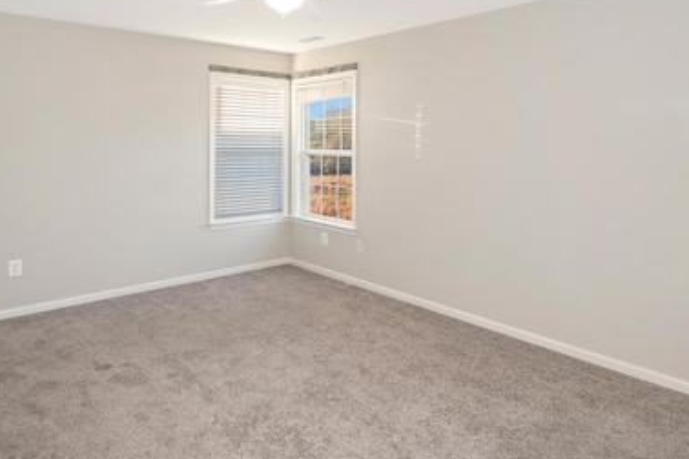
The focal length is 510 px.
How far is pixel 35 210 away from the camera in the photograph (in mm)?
3943

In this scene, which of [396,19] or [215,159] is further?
[215,159]

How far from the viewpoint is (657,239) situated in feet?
10.5

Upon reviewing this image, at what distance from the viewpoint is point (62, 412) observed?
8.58ft

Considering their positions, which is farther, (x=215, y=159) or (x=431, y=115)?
(x=215, y=159)

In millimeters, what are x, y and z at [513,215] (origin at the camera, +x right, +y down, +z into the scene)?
(1210, -116, 3840)

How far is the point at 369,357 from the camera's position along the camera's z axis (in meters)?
3.47

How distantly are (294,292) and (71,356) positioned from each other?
203 cm

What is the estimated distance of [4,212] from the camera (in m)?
3.79

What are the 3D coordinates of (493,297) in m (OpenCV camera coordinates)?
(1.10, 0.50, 4.02)

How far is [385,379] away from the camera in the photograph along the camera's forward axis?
316 centimetres

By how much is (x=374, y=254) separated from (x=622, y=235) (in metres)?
2.14

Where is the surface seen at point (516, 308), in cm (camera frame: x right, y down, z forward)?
(123, 56, 389)

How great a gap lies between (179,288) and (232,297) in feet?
1.96

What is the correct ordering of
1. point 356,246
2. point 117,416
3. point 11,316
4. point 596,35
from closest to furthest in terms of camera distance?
point 117,416 → point 596,35 → point 11,316 → point 356,246

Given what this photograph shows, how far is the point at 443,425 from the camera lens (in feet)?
8.85

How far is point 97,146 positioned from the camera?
4.21 meters

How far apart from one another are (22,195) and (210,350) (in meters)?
2.03

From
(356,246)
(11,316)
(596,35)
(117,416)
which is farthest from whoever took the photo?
(356,246)

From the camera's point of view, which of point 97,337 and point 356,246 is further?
point 356,246

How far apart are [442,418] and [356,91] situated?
3.17 meters

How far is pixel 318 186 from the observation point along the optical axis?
5634 millimetres

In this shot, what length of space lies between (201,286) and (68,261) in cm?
122
